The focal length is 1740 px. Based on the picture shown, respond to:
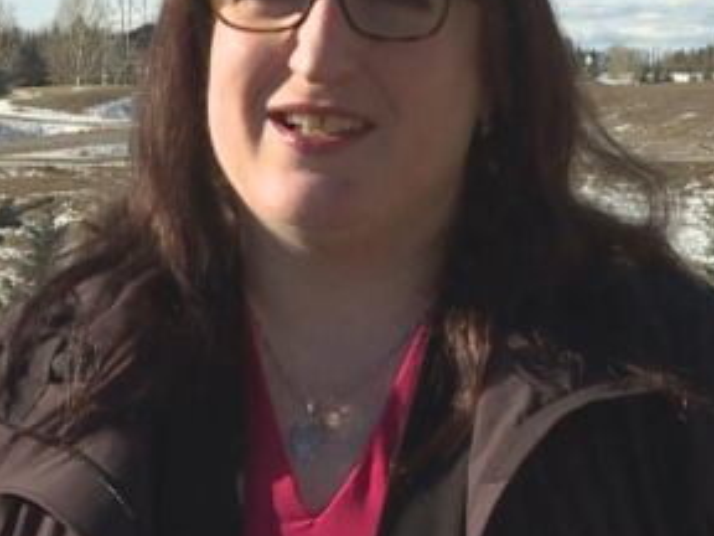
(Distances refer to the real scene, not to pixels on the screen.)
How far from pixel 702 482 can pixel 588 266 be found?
338mm

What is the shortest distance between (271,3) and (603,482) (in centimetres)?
62

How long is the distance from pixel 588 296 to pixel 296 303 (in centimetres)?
33

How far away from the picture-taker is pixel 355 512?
1.86 m

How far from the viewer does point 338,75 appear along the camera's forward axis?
186 centimetres

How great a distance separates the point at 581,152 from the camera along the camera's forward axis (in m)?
2.16

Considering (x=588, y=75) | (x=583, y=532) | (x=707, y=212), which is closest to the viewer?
(x=583, y=532)

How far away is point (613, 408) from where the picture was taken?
1.83 meters

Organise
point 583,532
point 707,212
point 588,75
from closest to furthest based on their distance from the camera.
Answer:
point 583,532 → point 588,75 → point 707,212

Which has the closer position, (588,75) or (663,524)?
(663,524)

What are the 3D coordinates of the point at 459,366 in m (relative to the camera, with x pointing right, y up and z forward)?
(0.11, -0.11, 1.92)

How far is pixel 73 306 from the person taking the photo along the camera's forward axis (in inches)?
82.0

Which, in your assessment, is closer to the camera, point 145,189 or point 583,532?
point 583,532

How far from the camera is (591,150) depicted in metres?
2.20

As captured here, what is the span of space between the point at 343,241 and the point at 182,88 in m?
0.32

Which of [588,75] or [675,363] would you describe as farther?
[588,75]

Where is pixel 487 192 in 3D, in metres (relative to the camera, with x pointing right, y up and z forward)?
(0.15, 0.09, 2.05)

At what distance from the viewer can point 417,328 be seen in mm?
1987

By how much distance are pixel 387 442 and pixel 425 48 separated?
425 mm

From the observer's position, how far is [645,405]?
1826 mm

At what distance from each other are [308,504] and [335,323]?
8.8 inches

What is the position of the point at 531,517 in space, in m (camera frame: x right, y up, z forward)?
(0.17, -0.25, 1.78)

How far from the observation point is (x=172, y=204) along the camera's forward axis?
7.01 feet
